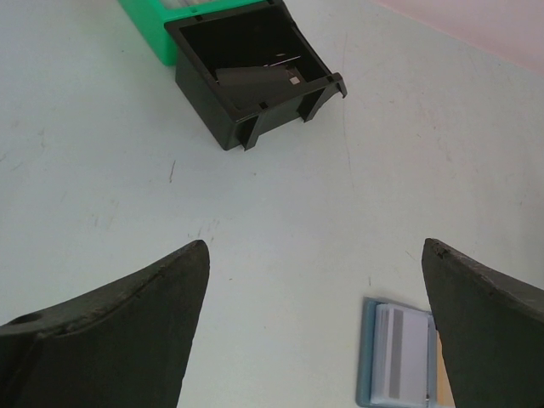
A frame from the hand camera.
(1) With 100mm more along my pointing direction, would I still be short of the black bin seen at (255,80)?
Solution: yep
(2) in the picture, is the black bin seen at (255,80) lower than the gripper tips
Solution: nope
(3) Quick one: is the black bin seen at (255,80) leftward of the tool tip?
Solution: yep
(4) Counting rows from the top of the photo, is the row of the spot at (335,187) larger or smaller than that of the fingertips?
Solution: smaller
